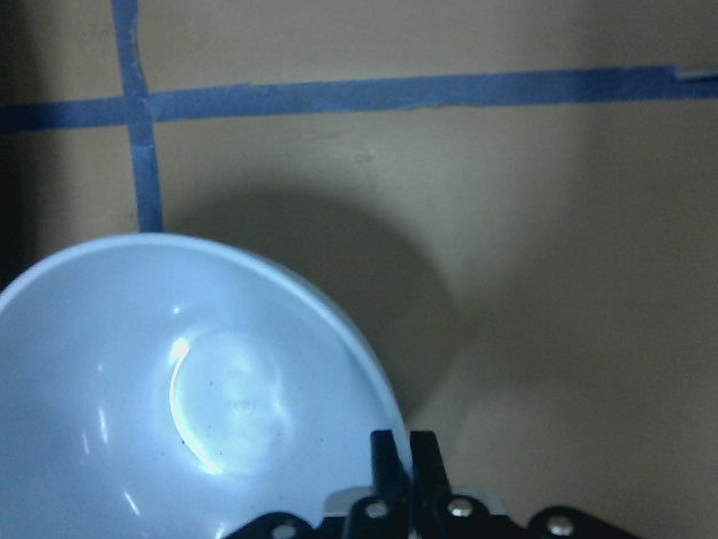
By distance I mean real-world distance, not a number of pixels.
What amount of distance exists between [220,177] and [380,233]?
6.1 centimetres

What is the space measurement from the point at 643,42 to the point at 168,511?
221 millimetres

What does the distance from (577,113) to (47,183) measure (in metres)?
0.19

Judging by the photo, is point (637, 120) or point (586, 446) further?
point (586, 446)

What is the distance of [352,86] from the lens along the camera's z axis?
0.579ft

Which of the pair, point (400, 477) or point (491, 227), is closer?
point (400, 477)

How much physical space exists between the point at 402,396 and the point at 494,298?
51 mm

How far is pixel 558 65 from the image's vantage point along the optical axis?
0.537 feet

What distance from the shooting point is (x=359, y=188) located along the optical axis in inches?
7.25

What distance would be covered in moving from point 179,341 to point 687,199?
0.17m

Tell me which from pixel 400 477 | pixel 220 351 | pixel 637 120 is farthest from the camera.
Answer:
pixel 220 351

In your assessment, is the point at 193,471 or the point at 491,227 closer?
the point at 491,227

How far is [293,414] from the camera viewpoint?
0.19 m

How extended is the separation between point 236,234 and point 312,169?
0.04m

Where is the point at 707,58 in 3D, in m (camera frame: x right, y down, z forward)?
(0.102, -0.062, 0.156)

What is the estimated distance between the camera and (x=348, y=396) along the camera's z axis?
0.18 meters

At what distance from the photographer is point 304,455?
7.56 inches

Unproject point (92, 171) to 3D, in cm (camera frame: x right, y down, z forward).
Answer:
(-10.0, -3.7, 20.1)

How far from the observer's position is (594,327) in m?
0.18

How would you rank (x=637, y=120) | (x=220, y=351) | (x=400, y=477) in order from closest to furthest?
(x=400, y=477) < (x=637, y=120) < (x=220, y=351)

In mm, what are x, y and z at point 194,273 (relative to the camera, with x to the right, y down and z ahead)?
(-53, 1, 172)

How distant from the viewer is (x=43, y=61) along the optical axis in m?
0.19

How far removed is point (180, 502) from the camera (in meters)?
0.20
